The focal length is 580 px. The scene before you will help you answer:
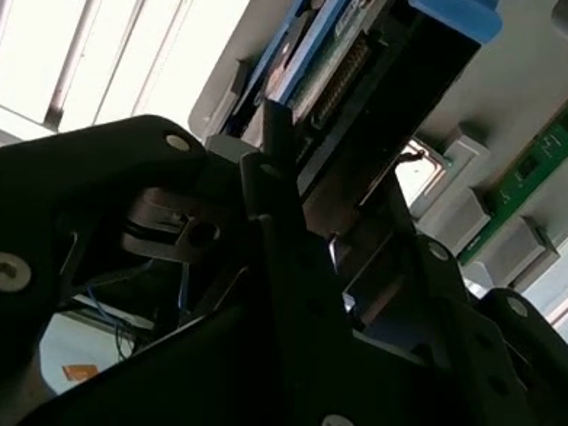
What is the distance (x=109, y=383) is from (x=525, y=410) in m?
0.059

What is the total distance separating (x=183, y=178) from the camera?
0.108 m

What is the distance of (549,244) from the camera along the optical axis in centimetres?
30.7

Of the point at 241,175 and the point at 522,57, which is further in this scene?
the point at 522,57

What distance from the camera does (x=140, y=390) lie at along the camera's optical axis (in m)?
0.068

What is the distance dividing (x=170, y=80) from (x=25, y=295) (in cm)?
23.5

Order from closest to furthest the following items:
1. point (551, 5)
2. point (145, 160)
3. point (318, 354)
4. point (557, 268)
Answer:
point (318, 354)
point (145, 160)
point (551, 5)
point (557, 268)

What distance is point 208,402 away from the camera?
2.80 inches

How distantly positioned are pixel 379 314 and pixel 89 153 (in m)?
0.067

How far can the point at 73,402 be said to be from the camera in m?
0.064

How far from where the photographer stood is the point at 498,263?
0.319 m

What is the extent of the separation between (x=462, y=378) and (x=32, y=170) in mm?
71

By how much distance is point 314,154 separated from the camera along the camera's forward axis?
140mm

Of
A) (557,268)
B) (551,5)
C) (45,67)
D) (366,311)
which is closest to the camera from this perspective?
(366,311)

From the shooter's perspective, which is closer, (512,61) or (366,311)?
(366,311)

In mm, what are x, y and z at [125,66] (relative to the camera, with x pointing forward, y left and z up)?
(285, 80, 74)

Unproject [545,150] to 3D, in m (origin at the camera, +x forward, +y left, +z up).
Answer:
(0.281, -0.127, 0.030)

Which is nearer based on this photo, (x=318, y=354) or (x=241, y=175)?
(x=318, y=354)

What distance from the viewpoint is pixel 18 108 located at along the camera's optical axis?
0.299m

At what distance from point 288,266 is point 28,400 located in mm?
40

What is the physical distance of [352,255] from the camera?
137 millimetres

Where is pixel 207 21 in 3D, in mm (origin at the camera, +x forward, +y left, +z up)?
(271, 37, 91)

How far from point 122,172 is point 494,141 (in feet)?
0.784
